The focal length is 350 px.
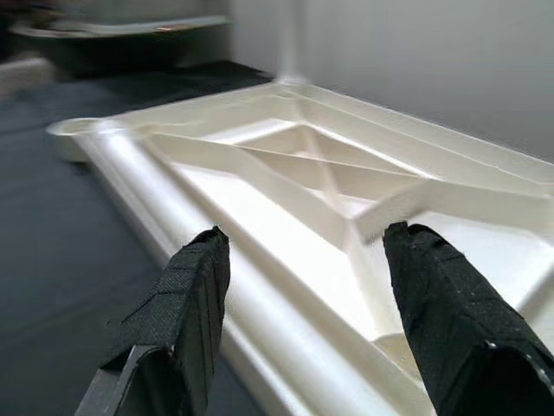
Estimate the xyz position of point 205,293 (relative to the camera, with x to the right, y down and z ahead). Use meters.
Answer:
(-0.016, 0.020, 0.078)

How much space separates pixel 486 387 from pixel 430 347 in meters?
0.014

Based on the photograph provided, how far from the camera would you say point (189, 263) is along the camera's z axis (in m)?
0.081

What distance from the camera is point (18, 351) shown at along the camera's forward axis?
0.701 ft

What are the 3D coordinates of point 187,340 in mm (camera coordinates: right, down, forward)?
(-17, 25, 65)

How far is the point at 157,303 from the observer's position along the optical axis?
0.068 meters

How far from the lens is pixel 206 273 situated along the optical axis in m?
0.079

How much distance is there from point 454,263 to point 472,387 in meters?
0.024

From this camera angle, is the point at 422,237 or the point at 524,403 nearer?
the point at 524,403

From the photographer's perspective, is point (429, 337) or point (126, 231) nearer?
point (429, 337)

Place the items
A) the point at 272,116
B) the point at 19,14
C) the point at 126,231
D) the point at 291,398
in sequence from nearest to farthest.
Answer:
the point at 291,398
the point at 126,231
the point at 272,116
the point at 19,14

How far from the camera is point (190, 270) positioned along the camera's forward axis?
0.077m

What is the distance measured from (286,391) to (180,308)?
112mm

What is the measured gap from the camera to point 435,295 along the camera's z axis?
0.240 ft

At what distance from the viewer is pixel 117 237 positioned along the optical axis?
29.5 cm

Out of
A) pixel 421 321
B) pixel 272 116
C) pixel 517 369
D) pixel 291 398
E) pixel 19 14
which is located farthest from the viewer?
pixel 19 14

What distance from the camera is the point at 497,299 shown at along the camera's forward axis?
0.220ft

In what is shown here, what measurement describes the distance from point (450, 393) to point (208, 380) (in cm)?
4.9

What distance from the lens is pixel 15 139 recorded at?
0.467 metres

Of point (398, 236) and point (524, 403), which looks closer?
point (524, 403)

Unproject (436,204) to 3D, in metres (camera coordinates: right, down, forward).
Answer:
(0.129, 0.001, 0.290)
